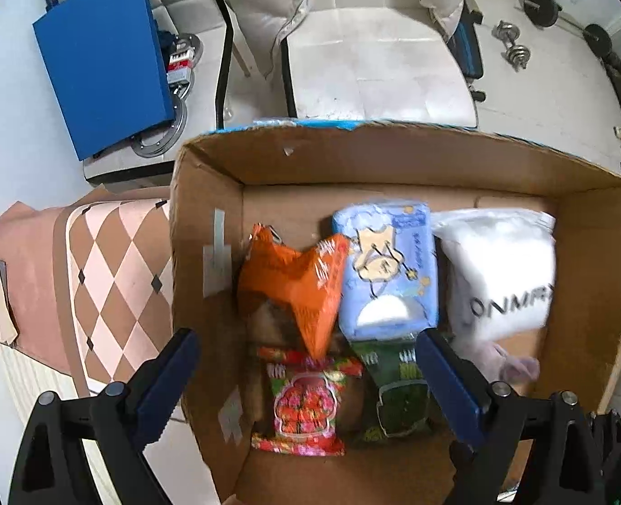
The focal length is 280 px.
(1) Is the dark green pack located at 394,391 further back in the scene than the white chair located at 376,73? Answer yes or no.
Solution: no
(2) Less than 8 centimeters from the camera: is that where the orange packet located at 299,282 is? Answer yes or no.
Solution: no
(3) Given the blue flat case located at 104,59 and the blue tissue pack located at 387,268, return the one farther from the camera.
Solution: the blue flat case
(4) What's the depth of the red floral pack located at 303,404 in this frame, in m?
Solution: 0.186 meters
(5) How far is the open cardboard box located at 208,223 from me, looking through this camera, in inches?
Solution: 6.0 inches
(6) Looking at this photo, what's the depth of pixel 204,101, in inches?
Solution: 19.1 inches
